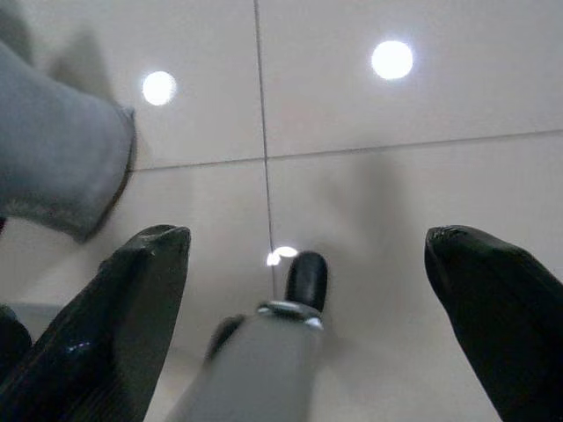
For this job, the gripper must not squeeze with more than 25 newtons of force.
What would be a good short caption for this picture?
Gripper's view over a shiny floor
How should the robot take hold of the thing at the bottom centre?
Gently, around its sides
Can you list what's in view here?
Floor tiles, black gripper fingers, a grey black-tipped object, a grey fabric-like item, light reflections
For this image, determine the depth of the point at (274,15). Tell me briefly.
The distance from the camera to the point at (274,15) is 649 mm.
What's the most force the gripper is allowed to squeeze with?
The gripper may squeeze with at most 25 newtons.
